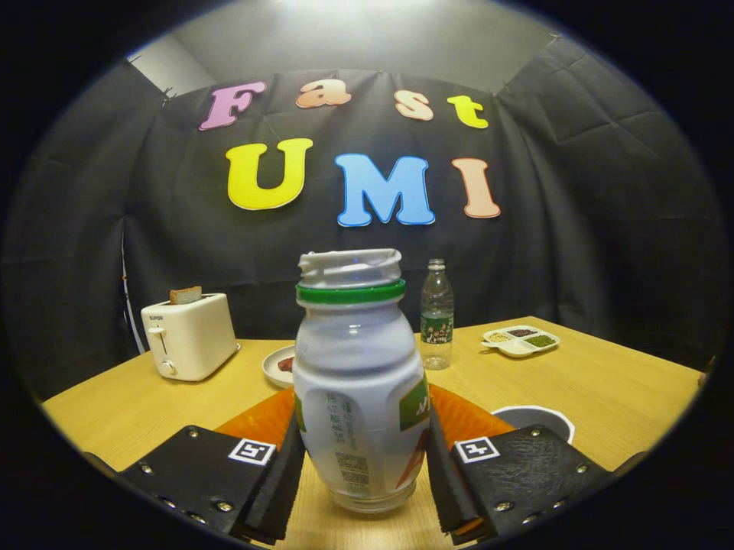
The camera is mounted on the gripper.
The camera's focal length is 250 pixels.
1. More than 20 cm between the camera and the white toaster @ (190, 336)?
Yes
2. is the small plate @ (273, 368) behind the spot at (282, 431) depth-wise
Yes
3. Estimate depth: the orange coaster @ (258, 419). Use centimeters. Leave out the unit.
8.4
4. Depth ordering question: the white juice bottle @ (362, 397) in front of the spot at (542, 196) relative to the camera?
Yes
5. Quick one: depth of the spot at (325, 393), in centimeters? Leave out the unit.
7.4
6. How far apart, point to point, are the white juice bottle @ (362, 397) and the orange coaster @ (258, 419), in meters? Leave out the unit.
0.054
